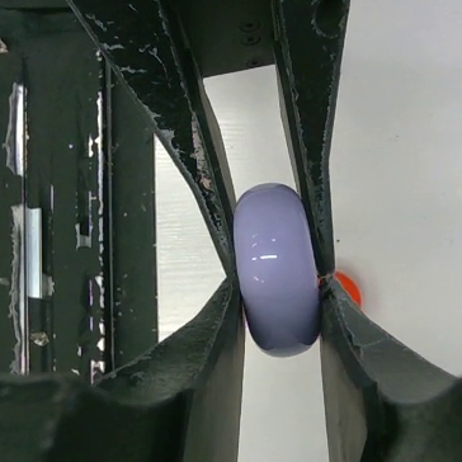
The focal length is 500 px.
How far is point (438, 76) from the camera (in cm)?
39.1
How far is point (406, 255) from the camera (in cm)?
38.7
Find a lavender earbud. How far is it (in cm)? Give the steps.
Pixel: (278, 274)
Edge pixels: (261, 186), (291, 354)
Size in the image = √((291 - 261)² + (354 - 186)²) = 171 px
Actual size ≈ 4.6 cm
Depth = focal length · actual size / size in the image = 500 · 4.6 / 171 = 13.5 cm
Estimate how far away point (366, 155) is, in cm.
38.9
